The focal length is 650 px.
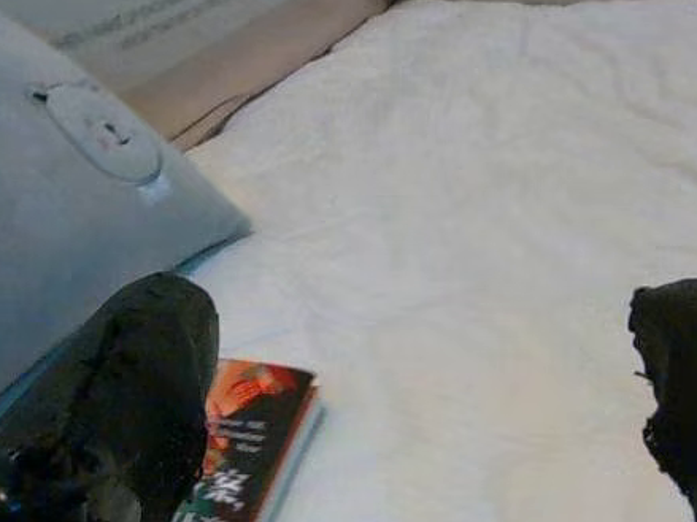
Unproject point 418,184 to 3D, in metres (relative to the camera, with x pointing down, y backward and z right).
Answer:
(-0.064, -0.541, 0.059)

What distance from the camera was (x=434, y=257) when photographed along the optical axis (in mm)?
453

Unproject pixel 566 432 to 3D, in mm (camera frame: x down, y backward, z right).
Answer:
(86, -322, 109)

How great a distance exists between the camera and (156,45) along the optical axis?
64.8 centimetres

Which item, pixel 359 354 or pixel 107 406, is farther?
pixel 359 354

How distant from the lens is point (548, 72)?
70.8 cm

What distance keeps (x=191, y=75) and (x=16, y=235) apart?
39.9 cm

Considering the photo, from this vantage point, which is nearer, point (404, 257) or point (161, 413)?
point (161, 413)

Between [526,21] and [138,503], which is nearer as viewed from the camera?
[138,503]

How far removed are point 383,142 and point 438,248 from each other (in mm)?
190

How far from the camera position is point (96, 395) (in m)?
0.07

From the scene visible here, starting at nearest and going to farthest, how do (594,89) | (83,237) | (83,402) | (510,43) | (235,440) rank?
(83,402) → (235,440) → (83,237) → (594,89) → (510,43)

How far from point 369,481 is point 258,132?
0.45 meters

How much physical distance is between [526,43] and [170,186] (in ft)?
1.81

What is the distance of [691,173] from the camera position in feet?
1.65

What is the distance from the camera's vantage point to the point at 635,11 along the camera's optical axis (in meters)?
0.84

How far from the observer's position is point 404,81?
2.437ft

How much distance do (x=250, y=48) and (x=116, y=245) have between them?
0.45 m

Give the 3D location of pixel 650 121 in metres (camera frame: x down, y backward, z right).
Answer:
(-0.130, -0.584, 0.280)

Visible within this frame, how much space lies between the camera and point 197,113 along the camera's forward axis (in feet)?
2.24

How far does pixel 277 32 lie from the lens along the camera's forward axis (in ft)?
2.60

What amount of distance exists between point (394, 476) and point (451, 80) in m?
0.53

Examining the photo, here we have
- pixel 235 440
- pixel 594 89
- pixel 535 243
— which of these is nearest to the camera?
pixel 235 440
